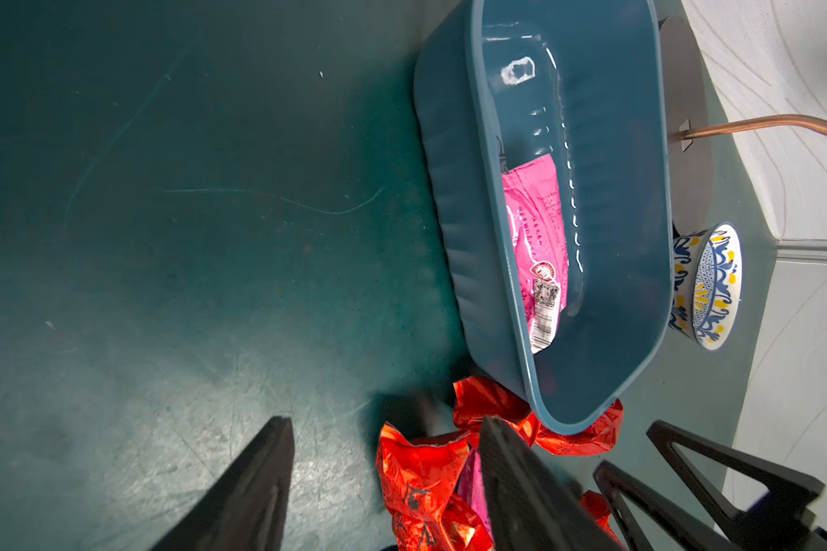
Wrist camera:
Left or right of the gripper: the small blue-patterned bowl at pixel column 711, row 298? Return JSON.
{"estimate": "right"}
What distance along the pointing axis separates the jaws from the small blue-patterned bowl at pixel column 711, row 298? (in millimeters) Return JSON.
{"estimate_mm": 230}
